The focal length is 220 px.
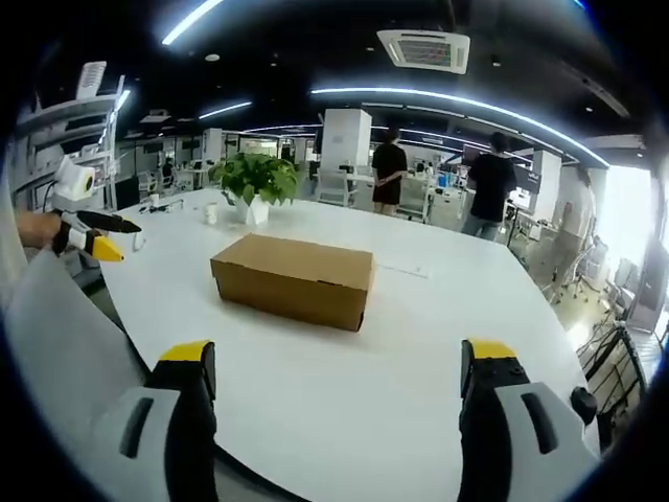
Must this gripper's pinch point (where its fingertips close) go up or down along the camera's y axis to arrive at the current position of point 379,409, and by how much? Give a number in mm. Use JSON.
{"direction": "down", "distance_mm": 156}

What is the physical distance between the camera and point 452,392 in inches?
9.45

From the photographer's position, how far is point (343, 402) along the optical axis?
0.777ft

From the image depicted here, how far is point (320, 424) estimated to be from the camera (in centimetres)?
20.3

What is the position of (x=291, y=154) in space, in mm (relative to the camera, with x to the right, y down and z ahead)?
(-1217, -2579, 5632)

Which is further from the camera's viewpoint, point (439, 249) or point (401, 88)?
point (401, 88)

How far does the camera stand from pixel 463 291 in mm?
511

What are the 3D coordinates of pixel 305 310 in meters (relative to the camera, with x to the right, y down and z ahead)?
(-0.051, 0.109, 0.373)

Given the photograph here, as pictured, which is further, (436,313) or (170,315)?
(436,313)

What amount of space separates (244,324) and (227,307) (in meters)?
0.063

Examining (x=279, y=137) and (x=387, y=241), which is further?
(x=279, y=137)

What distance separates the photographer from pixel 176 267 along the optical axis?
493mm

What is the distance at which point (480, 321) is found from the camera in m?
0.392

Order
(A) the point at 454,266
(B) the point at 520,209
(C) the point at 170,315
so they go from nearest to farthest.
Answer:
(C) the point at 170,315 → (A) the point at 454,266 → (B) the point at 520,209

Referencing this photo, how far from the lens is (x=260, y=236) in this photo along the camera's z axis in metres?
0.499

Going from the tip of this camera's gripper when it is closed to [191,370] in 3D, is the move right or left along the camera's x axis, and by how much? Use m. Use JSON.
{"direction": "left", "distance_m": 0.072}

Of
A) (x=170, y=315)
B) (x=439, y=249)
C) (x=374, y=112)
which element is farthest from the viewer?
(x=374, y=112)

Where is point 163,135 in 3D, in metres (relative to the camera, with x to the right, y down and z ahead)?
(-5.063, -3.311, 4.382)

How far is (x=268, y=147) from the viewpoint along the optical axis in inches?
212.17

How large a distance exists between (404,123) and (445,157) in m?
1.497

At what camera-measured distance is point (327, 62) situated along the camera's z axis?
258.4cm

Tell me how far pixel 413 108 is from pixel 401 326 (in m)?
5.474

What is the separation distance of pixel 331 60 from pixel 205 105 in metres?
3.586

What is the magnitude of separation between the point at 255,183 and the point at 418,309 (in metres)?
0.692

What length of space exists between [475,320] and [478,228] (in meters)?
1.840

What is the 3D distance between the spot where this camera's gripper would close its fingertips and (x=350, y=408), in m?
0.182

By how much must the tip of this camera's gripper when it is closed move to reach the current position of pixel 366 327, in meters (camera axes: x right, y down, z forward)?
(0.045, 0.090, 0.252)
